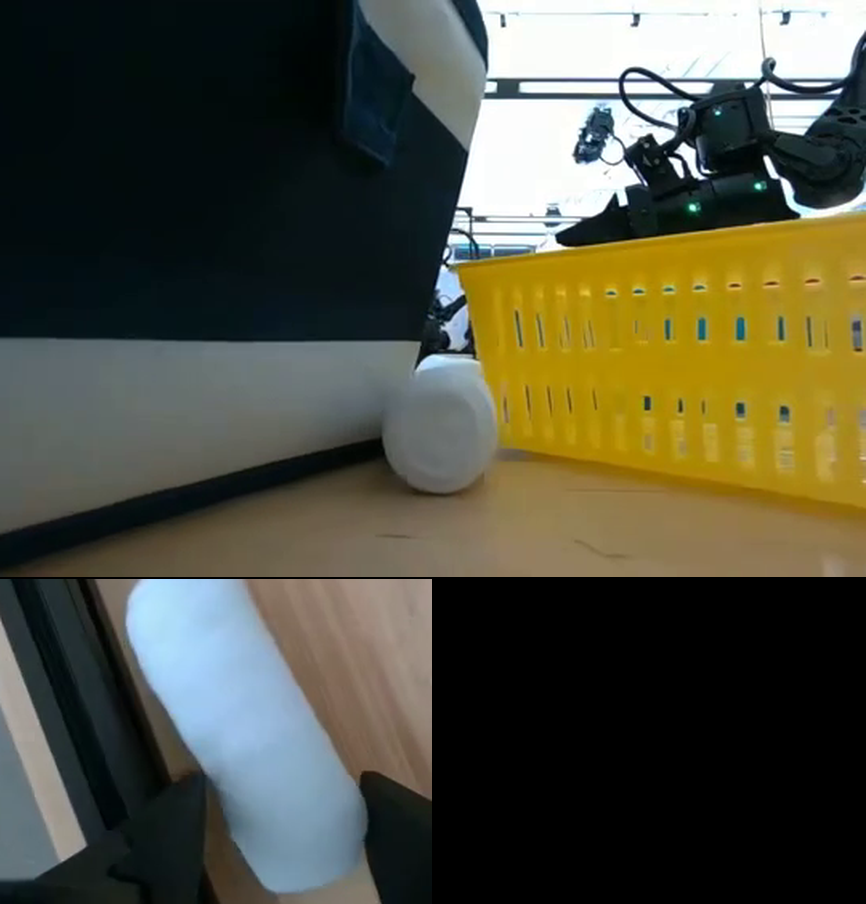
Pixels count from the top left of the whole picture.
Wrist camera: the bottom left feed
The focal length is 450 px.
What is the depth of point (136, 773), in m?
0.108
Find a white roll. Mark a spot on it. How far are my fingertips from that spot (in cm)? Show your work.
Where the fingertips would meet: at (279, 796), depth ≈ 11.0 cm
White roll: at (244, 779), depth ≈ 9.4 cm
Ahead = object depth - fingertip depth = 9.4 - 11.0 = -1.6 cm
Right of the fingertips ≈ -0.9 cm
Down from the fingertips ≈ -0.6 cm
Straight-line distance = sqrt(ahead^2 + right^2 + down^2) = sqrt((-1.6)^2 + (-0.9)^2 + (-0.6)^2) = 1.9 cm
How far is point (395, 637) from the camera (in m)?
0.113
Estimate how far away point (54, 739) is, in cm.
10.8
